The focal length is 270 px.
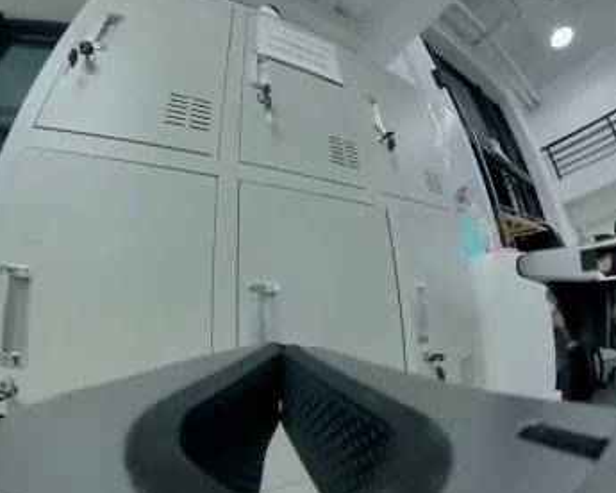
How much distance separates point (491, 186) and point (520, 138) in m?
3.060

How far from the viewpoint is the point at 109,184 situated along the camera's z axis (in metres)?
0.265

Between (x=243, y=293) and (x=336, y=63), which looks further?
(x=336, y=63)

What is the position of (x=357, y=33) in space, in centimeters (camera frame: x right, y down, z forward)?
(35.2, -133.3, 139.6)

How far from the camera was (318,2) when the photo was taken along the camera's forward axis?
1.268 metres

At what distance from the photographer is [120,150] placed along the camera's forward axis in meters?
0.279

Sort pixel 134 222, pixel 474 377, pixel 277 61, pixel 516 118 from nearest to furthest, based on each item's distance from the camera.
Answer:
1. pixel 134 222
2. pixel 277 61
3. pixel 474 377
4. pixel 516 118

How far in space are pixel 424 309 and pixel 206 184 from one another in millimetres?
449

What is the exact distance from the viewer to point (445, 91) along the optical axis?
2149 mm

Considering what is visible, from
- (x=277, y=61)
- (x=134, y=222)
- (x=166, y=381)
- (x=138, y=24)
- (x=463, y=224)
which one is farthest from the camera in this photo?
(x=463, y=224)

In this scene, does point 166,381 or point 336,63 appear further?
point 336,63

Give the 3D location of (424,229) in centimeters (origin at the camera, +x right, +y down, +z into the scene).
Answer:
(25.4, -3.4, 57.2)

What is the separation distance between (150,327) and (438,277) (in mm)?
538

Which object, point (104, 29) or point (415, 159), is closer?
point (104, 29)

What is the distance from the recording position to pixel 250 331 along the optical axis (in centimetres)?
32.3

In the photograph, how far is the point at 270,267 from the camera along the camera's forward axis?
358mm

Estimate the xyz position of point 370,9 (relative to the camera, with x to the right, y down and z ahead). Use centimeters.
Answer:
(43.6, -145.7, 130.9)

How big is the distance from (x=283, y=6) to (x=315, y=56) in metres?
1.043

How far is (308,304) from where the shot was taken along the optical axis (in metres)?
0.376

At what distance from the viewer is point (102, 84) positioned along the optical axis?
275 mm

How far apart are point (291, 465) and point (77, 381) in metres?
0.278

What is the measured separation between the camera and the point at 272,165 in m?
0.399

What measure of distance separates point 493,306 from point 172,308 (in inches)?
25.66
